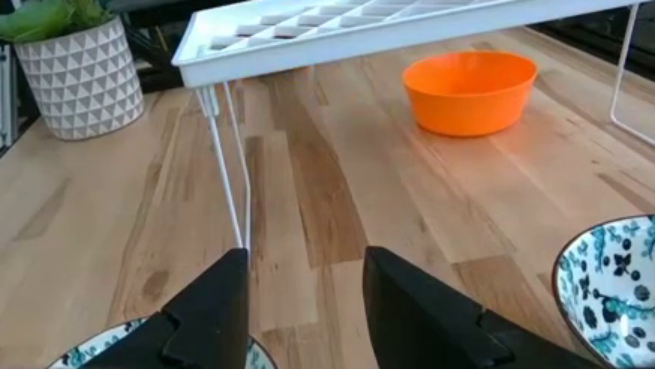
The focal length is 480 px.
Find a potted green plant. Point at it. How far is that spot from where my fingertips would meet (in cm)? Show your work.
Where the fingertips would meet: pixel (310, 265), depth ≈ 10.9 cm
Potted green plant: pixel (62, 30), depth ≈ 58.2 cm
Forward = object depth - fingertip depth = 58.2 - 10.9 = 47.3 cm
Right of the fingertips ≈ -25.5 cm
Down from the fingertips ≈ -20.3 cm
Straight-line distance = √(forward² + right² + down²) = √(47.3² + (-25.5)² + (-20.3)²) = 57.4 cm
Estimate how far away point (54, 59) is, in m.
0.56
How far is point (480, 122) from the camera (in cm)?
42.5
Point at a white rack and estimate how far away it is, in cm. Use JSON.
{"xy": [430, 12], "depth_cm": 25.2}
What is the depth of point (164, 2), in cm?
113.8
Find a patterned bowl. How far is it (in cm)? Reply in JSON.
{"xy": [643, 272], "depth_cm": 23.3}
